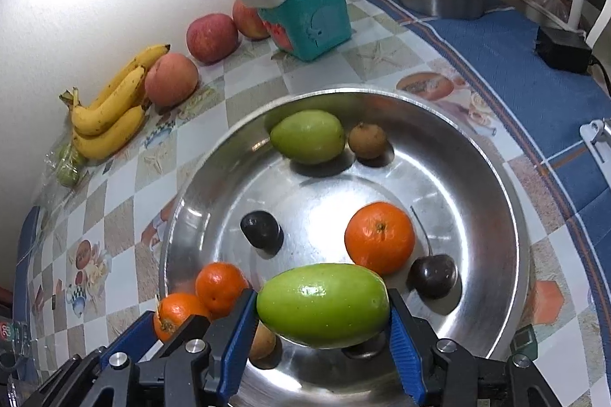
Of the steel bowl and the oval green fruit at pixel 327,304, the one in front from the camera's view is the oval green fruit.
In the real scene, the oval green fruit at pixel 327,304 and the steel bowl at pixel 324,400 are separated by 0.089m, point to point.
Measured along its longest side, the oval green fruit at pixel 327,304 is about 0.054m.
